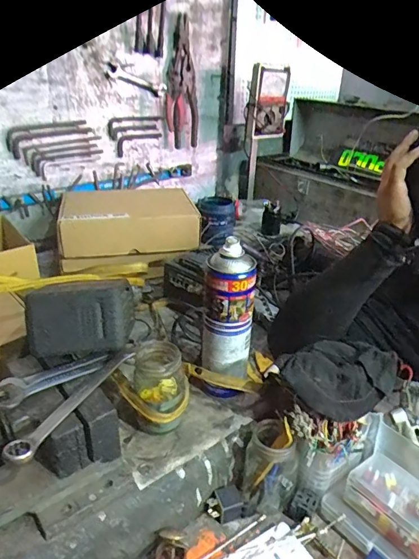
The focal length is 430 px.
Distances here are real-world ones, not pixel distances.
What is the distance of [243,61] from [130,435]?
104.2cm

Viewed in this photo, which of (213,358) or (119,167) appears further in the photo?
(119,167)

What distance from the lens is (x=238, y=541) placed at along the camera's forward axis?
0.50 meters

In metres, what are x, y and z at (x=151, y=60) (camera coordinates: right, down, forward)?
(-0.135, -0.506, 0.993)

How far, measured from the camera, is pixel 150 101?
103.0 cm

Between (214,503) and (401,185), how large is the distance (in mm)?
466

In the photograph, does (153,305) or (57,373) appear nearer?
(57,373)

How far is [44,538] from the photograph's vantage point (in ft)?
1.36

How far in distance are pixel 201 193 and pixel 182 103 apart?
28.2 centimetres

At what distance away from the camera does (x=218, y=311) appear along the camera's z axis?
538mm

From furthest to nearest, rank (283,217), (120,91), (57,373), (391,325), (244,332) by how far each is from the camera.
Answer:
(283,217) → (120,91) → (391,325) → (244,332) → (57,373)

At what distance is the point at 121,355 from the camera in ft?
1.71

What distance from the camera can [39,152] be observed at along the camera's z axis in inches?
35.59

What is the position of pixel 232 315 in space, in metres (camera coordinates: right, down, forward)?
(0.029, 0.045, 0.537)

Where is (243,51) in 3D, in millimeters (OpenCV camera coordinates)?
(93, -625, 1177)

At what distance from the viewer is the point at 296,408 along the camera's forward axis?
0.51m

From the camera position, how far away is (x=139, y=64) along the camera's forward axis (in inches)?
38.63

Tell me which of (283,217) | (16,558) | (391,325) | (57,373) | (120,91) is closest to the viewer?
(16,558)

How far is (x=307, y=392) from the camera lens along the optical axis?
49.6 cm

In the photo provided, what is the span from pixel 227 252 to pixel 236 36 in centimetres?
87.6

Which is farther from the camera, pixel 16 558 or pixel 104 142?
pixel 104 142

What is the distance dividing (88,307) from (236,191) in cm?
97.6

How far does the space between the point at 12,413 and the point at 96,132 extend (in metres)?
0.72
